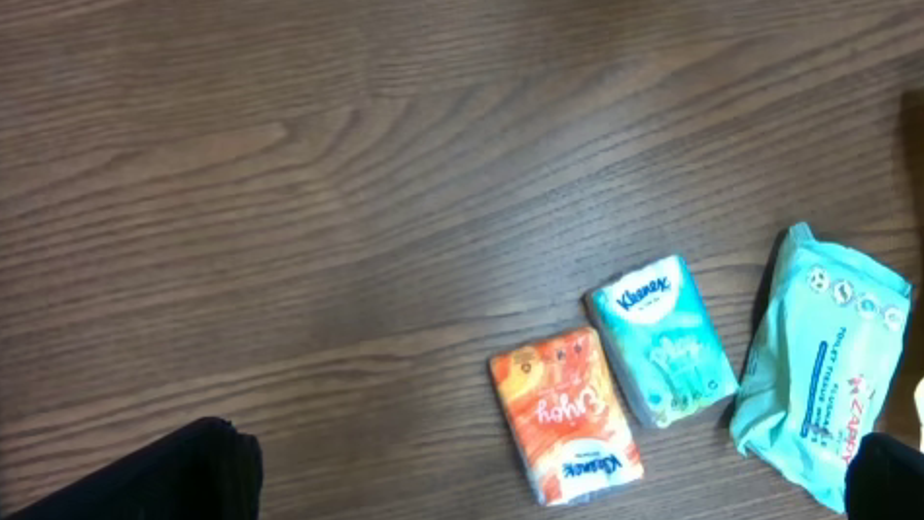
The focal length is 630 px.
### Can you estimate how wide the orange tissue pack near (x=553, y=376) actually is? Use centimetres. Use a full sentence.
From the image, the width of the orange tissue pack near (x=553, y=376) is estimated at 5.0 centimetres.

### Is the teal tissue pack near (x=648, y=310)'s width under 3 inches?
Yes

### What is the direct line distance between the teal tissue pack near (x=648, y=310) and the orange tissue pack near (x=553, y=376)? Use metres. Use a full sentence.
As the crow flies, the teal tissue pack near (x=648, y=310) to the orange tissue pack near (x=553, y=376) is 0.055 metres.

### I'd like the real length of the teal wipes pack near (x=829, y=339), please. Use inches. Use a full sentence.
The length of the teal wipes pack near (x=829, y=339) is about 4.7 inches.

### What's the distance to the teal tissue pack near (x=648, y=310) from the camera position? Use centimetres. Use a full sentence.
The range from the camera to the teal tissue pack near (x=648, y=310) is 30.3 centimetres.

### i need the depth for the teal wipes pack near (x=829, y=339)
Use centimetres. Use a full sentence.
Relative to the camera, the teal wipes pack near (x=829, y=339) sits at a depth of 31.5 centimetres.

